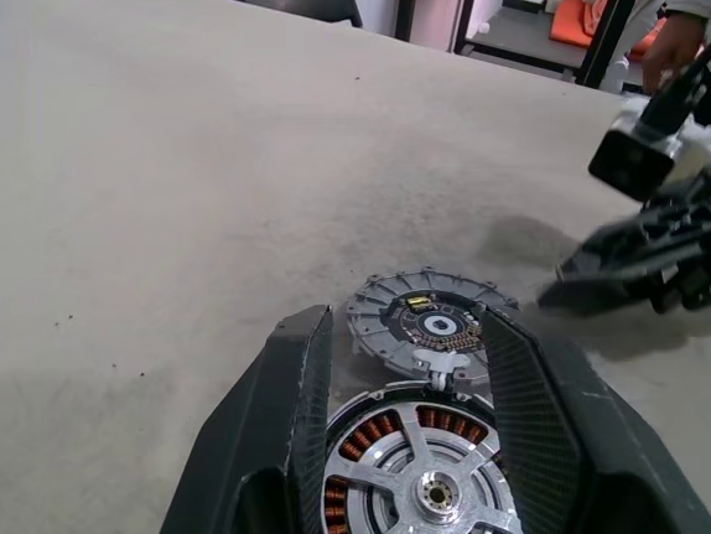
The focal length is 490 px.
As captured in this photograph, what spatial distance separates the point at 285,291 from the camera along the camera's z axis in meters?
0.258

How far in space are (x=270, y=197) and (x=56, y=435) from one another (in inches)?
7.28

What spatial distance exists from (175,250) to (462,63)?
0.452m

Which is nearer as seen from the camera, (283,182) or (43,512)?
(43,512)

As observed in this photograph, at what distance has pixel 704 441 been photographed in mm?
209

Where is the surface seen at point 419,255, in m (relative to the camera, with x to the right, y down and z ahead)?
(0.039, -0.006, 0.293)

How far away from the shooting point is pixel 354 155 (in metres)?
0.378

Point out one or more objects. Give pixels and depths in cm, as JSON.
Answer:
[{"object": "spoked rotor", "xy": [419, 494], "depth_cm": 16.5}]

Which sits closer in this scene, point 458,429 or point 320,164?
point 458,429

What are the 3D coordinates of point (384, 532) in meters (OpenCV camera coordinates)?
(0.010, 0.090, 0.161)

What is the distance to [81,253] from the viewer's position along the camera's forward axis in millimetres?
264

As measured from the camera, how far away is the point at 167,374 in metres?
0.212

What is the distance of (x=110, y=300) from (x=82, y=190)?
10.5 cm

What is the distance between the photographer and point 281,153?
1.208ft

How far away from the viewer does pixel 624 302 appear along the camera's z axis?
0.881 feet

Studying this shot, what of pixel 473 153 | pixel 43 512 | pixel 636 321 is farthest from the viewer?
pixel 473 153

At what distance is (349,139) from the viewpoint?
15.63 inches
